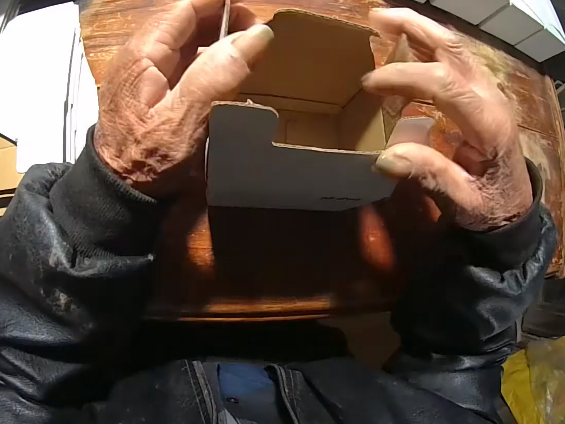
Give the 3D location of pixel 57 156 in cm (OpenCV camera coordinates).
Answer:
(-16.0, -4.0, 18.5)

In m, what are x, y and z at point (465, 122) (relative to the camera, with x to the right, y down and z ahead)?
(0.091, -0.042, 0.133)

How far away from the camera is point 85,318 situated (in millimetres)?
151

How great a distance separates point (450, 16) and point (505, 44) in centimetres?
13.3

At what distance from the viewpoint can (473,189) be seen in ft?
0.492

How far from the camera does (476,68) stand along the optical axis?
14.2 cm

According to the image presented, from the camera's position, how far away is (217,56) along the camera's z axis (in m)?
0.117

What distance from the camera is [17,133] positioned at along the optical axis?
0.595 feet

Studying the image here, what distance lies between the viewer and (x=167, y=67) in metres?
0.127

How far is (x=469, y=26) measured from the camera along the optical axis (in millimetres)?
353

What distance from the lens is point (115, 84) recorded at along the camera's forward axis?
0.118 metres

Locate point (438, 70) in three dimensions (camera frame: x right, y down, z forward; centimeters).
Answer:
(7.8, -6.8, 13.1)

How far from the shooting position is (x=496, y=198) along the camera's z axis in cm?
14.7

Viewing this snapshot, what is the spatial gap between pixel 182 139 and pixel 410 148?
10.2 cm

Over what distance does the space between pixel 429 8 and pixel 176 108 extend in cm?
40.3

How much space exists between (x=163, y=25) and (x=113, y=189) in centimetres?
8.0
